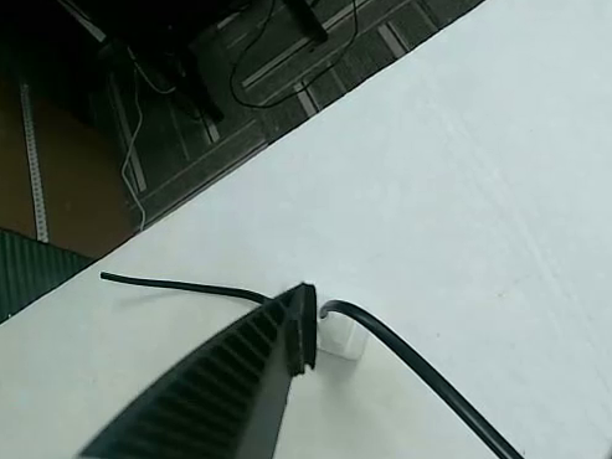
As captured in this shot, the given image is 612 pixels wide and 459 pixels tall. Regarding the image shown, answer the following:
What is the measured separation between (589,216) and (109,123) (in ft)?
5.421

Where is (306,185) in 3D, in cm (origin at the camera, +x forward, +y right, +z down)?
(35.9, 0.0, -2.8)

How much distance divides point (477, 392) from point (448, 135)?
14.5cm

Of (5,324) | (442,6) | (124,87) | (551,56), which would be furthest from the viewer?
(124,87)

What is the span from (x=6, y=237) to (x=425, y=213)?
3.464 ft

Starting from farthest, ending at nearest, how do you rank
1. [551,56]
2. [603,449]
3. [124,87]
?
[124,87] > [551,56] > [603,449]

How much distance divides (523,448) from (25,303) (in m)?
1.084

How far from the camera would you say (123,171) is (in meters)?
1.627

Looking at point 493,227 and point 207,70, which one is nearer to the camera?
point 493,227

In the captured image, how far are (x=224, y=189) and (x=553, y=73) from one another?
0.220 metres

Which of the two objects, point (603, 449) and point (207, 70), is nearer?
point (603, 449)

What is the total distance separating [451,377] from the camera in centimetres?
27.8

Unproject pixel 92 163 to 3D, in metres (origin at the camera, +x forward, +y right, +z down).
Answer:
(1.527, -0.560, -0.175)

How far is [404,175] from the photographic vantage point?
0.328m

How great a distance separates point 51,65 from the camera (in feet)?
5.355

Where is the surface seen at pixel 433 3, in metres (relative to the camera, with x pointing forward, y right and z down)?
(1.300, 0.300, -0.532)

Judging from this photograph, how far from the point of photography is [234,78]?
1.545 meters

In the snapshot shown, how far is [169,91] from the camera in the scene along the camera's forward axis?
1648 mm

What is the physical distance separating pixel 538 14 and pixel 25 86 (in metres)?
1.431

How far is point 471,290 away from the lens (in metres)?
0.287

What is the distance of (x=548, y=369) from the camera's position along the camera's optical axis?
25.8 cm

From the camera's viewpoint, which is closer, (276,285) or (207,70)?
(276,285)

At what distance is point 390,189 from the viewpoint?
0.329 m
